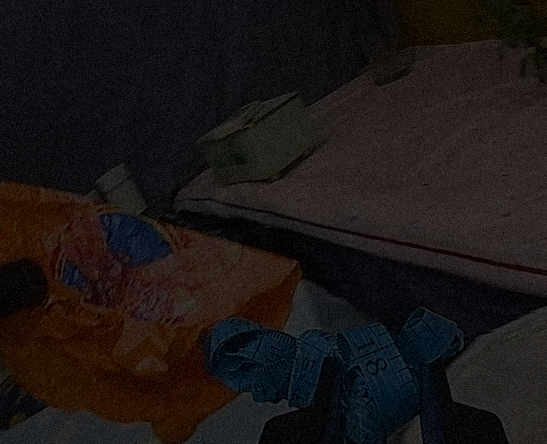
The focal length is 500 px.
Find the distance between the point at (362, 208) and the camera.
approx. 58.2 centimeters
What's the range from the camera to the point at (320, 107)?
approx. 123.1 centimeters
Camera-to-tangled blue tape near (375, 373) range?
approx. 11.8 centimeters
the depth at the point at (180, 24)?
approx. 116.3 centimeters
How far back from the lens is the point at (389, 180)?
approx. 63.2 centimeters
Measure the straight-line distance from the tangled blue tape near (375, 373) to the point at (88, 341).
approx. 11.1 centimeters
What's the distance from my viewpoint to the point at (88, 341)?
approx. 17.6 centimeters
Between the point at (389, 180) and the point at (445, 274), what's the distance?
approx. 20.0 centimeters
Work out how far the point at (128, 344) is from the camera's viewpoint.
approx. 17.2 centimeters
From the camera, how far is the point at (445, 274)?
approx. 46.2 centimeters
